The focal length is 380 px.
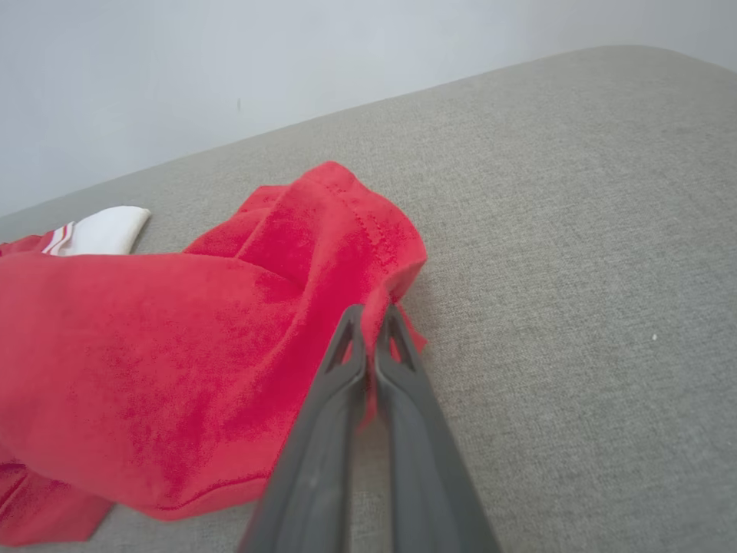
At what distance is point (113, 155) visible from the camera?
0.585 m

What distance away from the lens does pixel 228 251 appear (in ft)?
0.593

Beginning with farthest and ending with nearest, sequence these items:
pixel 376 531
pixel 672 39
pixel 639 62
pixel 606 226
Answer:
1. pixel 672 39
2. pixel 639 62
3. pixel 606 226
4. pixel 376 531

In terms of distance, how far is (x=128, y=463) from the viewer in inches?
4.66

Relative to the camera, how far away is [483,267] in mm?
172

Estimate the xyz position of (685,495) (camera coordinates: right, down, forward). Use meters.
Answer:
(0.092, 0.063, 0.096)

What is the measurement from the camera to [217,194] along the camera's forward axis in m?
0.294

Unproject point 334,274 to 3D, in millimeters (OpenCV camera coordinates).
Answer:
(-12, -1, 132)

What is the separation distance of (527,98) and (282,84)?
36.2cm

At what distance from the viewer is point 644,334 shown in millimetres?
131

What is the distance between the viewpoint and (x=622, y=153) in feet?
0.696

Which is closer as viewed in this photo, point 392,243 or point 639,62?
point 392,243

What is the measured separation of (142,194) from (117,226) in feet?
0.266

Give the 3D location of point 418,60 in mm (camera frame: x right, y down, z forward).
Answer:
(68, -292, 525)

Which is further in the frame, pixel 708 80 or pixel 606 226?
pixel 708 80

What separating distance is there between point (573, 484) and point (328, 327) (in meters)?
0.092

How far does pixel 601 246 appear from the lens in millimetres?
165

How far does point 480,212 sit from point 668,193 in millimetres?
92

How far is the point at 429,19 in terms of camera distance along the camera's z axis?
49.7 cm

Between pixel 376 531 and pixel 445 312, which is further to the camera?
pixel 445 312

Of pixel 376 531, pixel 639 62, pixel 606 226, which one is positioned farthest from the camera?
pixel 639 62

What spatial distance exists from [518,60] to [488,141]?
367 mm

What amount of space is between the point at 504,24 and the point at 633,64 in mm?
235
